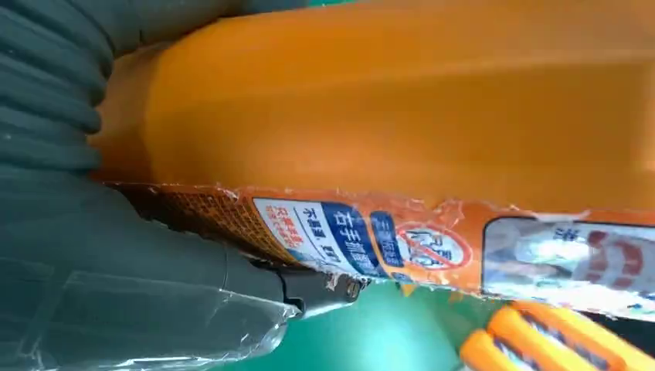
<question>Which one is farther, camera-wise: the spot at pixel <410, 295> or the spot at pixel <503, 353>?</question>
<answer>spot at pixel <503, 353></answer>
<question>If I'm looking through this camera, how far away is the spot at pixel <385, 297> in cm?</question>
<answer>47.8</answer>
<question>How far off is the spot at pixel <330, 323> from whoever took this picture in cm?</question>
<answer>43.6</answer>
